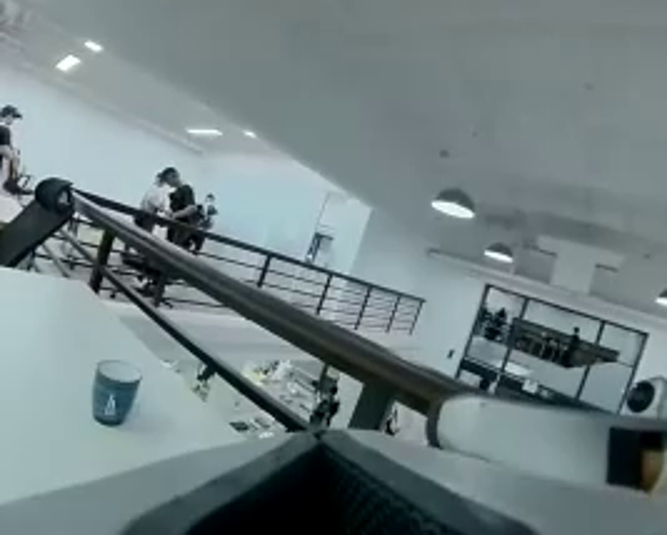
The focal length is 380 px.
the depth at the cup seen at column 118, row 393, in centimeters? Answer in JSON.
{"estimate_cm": 52.6}
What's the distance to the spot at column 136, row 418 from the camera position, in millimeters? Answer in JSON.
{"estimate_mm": 606}
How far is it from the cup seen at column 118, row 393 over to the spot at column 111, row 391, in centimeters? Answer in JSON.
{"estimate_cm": 1.2}
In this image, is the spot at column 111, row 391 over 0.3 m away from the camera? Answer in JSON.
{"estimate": true}
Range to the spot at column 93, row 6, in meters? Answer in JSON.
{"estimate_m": 2.063}
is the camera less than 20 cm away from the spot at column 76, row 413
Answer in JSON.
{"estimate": false}
